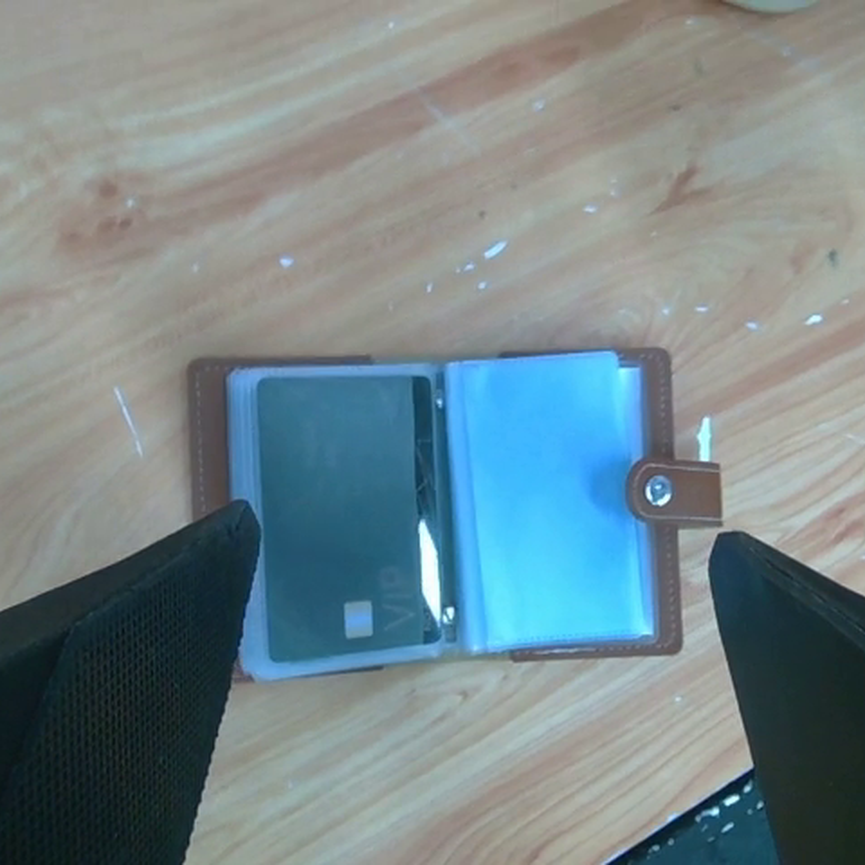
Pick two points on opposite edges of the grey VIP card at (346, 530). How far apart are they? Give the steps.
True span ≈ 8.5 cm
Endpoints: (342, 377), (350, 652)
Span in pixels = √((350 - 342)² + (652 - 377)²) = 275 px
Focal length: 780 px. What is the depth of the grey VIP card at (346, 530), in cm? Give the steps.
Distance from the camera = focal length × true span / span in pixels = 780 × 8.5 / 275 = 24.1 cm
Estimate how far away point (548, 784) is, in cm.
27.2
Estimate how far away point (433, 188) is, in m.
0.265
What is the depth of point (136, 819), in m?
0.099
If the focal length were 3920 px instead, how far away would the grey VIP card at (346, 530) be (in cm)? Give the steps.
Distance from the camera = focal length × true span / span in pixels = 3920 × 8.5 / 275 = 121.2 cm
